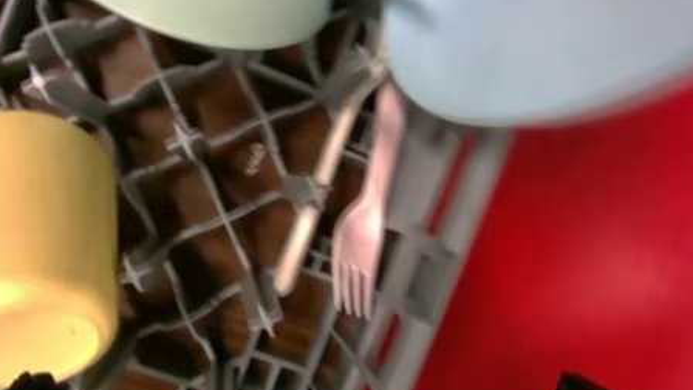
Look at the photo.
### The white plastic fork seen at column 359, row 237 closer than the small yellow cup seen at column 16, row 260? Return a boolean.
False

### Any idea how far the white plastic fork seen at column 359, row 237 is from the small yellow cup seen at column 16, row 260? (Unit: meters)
0.144

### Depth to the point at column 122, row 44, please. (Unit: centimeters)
25.5

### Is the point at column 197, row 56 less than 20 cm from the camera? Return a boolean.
False

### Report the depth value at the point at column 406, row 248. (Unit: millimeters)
226

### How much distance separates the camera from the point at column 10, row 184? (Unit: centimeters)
16.2

